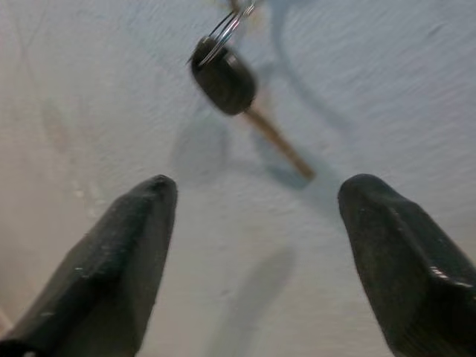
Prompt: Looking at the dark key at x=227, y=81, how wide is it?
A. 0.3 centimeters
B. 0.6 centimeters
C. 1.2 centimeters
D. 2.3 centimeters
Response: D

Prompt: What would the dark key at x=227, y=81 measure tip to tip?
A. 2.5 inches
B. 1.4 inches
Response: B

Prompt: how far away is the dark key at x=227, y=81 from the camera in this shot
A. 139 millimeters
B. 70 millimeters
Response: A

